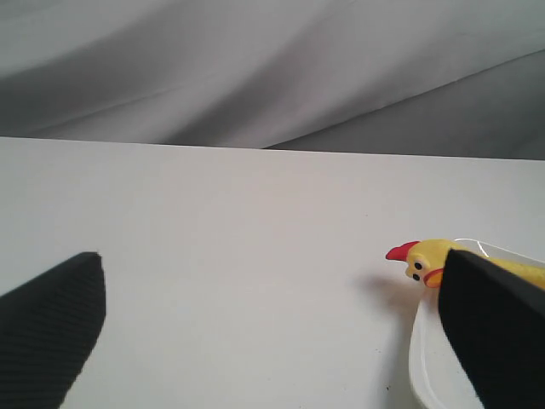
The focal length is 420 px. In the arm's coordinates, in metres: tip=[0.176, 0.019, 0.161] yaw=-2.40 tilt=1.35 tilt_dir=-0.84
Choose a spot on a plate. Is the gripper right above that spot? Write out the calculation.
Plate: pixel (441, 385)
Going straight down, the gripper lands: below the picture
Error right in the picture ≈ 0.126 m
Error up in the picture ≈ 0.090 m
Picture right, in the arm's axes = (cos(yaw), sin(yaw)) = (cos(-2.40), sin(-2.40)) = (-0.737, -0.675)
Picture up, in the arm's axes = (-sin(yaw), cos(yaw)) = (0.675, -0.737)
Move = error right × picture right + error up × picture up = 0.126 × (-0.737, -0.675) + 0.090 × (0.675, -0.737) = (-0.032, -0.151) m
Target = tip + move = (0.176, 0.019) + (-0.032, -0.151) = (0.144, -0.132) m
Length of the move = √((-0.032)² + (-0.151)²) = 0.154 m
Lined up (within 0.02 m)? 0.154 ≥ 0.02, so no
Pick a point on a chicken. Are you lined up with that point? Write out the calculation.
Chicken: pixel (424, 256)
Going straight down, the gripper lands: below the picture
Error right in the picture ≈ 0.132 m
Error up in the picture ≈ 0.178 m
Picture right, in the arm's axes = (cos(yaw), sin(yaw)) = (cos(-2.40), sin(-2.40)) = (-0.737, -0.675)
Picture up, in the arm's axes = (-sin(yaw), cos(yaw)) = (0.675, -0.737)
Move = error right × picture right + error up × picture up = 0.132 × (-0.737, -0.675) + 0.178 × (0.675, -0.737) = (0.023, -0.220) m
Target = tip + move = (0.176, 0.019) + (0.023, -0.220) = (0.199, -0.201) m
Length of the move = √(0.023² + (-0.220)²) = 0.221 m
Lined up (within 0.02 m)? 0.221 ≥ 0.02, so no
